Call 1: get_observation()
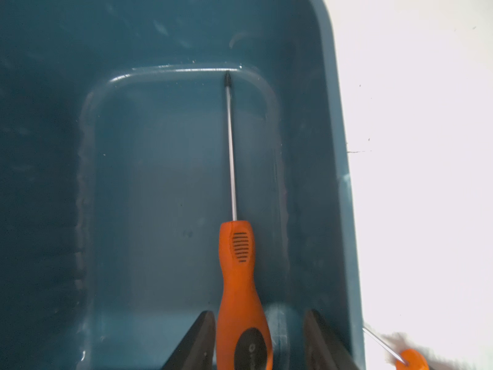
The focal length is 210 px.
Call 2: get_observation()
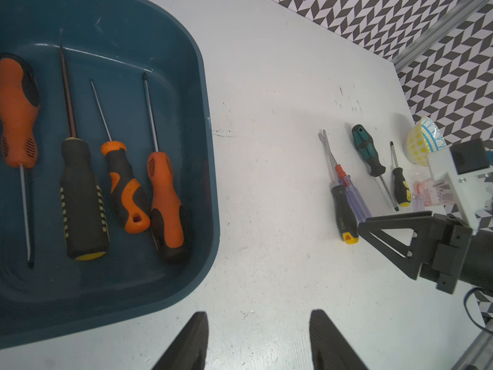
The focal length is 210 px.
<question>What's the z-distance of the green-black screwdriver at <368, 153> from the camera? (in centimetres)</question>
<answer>40.2 centimeters</answer>
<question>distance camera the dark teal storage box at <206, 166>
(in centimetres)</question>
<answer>18.4 centimeters</answer>
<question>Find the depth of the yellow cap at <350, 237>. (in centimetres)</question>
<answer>31.4 centimeters</answer>
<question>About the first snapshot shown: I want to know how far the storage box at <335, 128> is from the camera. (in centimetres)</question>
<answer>8.7 centimeters</answer>
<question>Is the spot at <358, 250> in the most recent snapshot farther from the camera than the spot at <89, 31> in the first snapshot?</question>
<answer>yes</answer>
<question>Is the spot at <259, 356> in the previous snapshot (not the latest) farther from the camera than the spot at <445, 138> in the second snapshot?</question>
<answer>no</answer>
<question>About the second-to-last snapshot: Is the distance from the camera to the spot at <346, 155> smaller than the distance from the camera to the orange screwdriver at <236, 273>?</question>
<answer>yes</answer>
